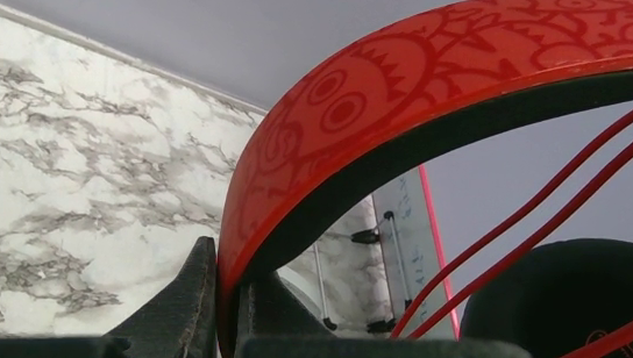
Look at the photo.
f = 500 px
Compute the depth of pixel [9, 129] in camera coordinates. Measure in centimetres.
52.2 centimetres.

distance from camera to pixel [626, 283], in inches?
7.5 inches.

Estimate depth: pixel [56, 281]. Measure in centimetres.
50.0 centimetres.

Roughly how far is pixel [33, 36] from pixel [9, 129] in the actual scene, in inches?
5.4 inches.

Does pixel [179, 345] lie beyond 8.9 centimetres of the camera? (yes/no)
No.

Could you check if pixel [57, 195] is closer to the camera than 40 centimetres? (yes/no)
No.

